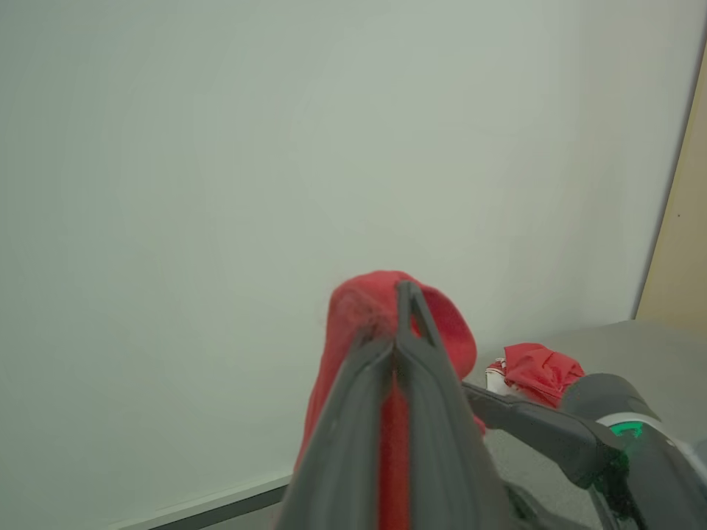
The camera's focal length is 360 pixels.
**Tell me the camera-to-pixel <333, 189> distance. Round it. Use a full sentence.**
In this image, the depth of pixel <333, 189> is roughly 26 in.

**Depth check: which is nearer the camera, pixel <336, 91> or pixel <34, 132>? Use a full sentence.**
In the comparison between pixel <336, 91> and pixel <34, 132>, the closer to the camera is pixel <34, 132>.

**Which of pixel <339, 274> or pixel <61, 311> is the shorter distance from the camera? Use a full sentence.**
Looking at pixel <339, 274> and pixel <61, 311>, what sits nearer the lens is pixel <61, 311>.

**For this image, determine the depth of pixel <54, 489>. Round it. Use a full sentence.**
The distance between the lens and pixel <54, 489> is 22 in.

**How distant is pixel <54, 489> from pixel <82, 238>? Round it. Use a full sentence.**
As the crow flies, pixel <82, 238> to pixel <54, 489> is 16 in.

